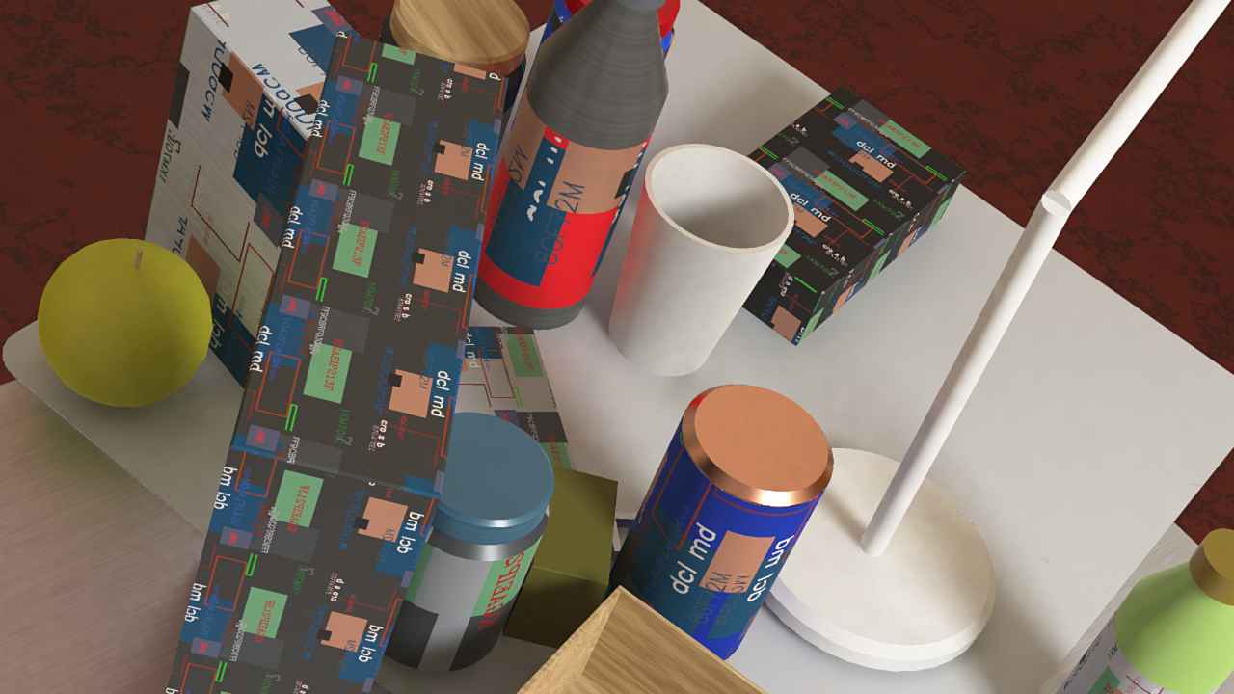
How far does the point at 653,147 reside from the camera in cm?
122.6

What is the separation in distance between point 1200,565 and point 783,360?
286 mm

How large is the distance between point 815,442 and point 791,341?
22.7 centimetres

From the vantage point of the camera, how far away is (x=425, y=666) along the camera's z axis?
3.048ft

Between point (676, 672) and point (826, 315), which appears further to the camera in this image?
point (826, 315)

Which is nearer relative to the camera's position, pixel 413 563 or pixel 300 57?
pixel 413 563

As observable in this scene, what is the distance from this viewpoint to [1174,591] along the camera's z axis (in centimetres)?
92.3

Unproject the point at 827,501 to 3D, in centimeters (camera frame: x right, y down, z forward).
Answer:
(9.9, 7.3, 105.1)

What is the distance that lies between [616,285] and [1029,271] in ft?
1.081

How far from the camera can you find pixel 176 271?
3.164 feet

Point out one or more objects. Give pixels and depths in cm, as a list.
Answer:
- cup [686,271]: 104.4 cm
- box [845,207]: 117.6 cm

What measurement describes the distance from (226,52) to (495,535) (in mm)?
238

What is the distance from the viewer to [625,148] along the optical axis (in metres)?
1.023

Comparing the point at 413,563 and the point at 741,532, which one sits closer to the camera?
the point at 413,563

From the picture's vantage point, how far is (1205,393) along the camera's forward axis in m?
1.219

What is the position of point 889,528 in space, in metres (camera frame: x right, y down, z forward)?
(0.124, 0.082, 1.013)

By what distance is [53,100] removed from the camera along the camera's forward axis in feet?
7.603

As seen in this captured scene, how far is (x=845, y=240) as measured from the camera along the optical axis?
115.7 cm
